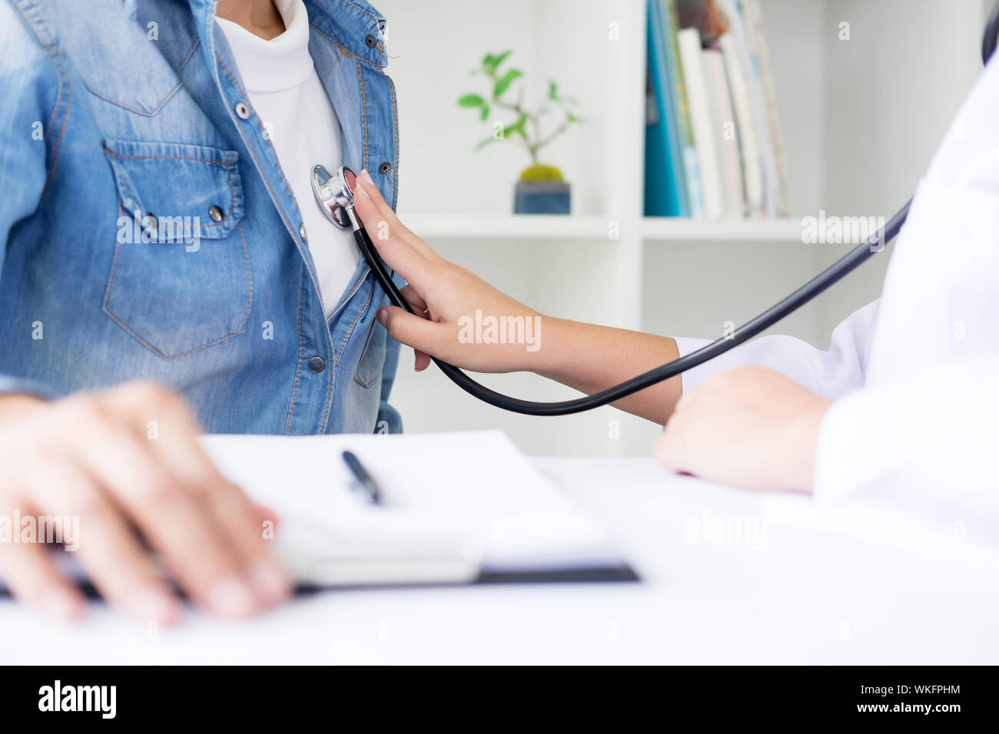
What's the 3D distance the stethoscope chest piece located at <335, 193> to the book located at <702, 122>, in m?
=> 0.511 m
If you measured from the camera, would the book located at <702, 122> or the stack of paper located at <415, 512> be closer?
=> The stack of paper
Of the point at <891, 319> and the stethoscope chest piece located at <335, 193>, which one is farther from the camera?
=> The stethoscope chest piece located at <335, 193>
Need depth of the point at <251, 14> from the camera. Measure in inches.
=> 41.3 in
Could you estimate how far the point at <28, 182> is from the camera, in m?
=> 0.764 m
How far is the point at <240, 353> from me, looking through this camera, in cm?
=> 91.8 cm
